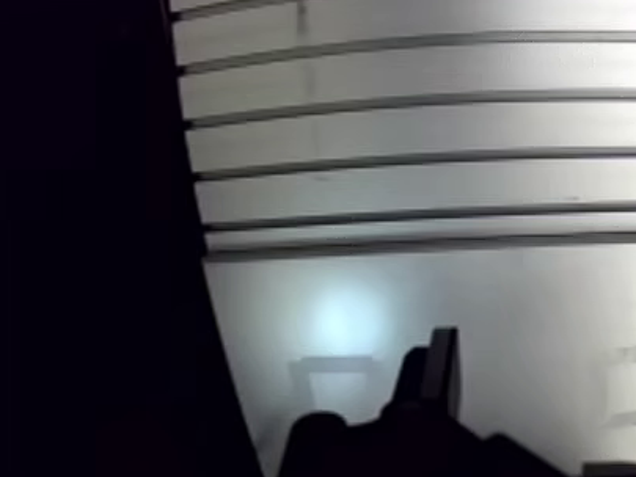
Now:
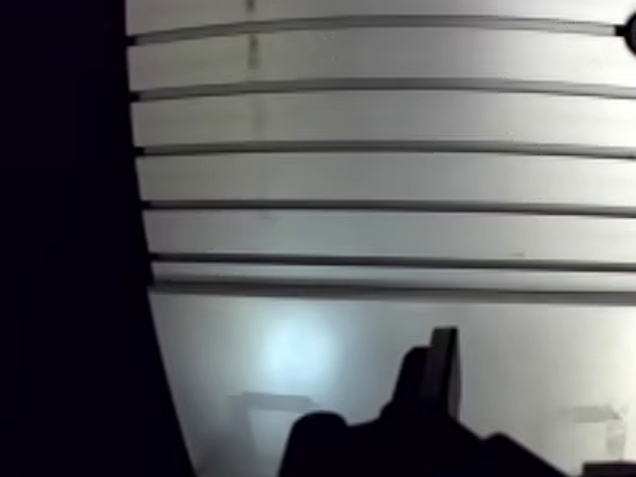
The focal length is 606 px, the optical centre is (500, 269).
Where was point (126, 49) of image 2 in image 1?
[171, 25]
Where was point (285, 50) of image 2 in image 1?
[332, 14]
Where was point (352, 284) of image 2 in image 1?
[409, 239]
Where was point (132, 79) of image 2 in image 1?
[179, 53]
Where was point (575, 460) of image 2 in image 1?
[634, 403]
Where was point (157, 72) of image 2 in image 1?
[204, 45]
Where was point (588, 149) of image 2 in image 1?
[630, 93]
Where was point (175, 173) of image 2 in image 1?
[224, 142]
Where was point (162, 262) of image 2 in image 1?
[215, 232]
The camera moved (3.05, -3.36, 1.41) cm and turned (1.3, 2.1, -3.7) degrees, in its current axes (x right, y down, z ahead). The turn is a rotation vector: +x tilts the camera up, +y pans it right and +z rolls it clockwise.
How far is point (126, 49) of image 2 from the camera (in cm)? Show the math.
In image 1: (171, 25)
Lens distortion: too large to triangulate
Estimated depth ≈ 42.4 cm
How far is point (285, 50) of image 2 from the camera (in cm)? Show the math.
In image 1: (332, 14)
Lens distortion: too large to triangulate
Estimated depth ≈ 43.4 cm
